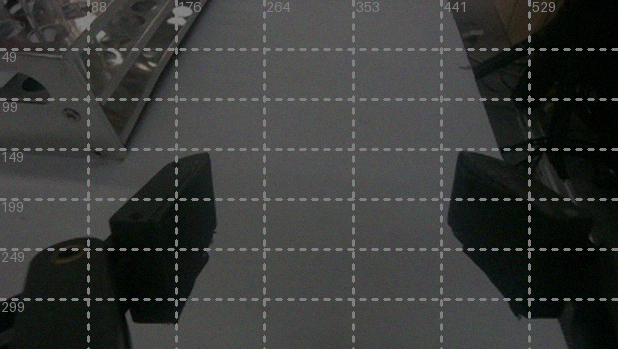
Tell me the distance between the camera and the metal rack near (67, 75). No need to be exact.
16 cm

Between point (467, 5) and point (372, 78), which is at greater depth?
Point (467, 5)

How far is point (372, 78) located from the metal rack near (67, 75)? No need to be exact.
20 cm

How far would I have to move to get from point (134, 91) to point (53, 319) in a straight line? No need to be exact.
21 cm

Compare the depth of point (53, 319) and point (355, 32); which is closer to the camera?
Point (53, 319)

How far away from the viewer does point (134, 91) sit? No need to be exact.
23 cm

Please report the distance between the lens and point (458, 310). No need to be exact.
16 cm

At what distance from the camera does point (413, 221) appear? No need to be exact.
19 cm

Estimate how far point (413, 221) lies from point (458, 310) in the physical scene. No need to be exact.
5 cm

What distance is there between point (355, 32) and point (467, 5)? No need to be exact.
194 cm

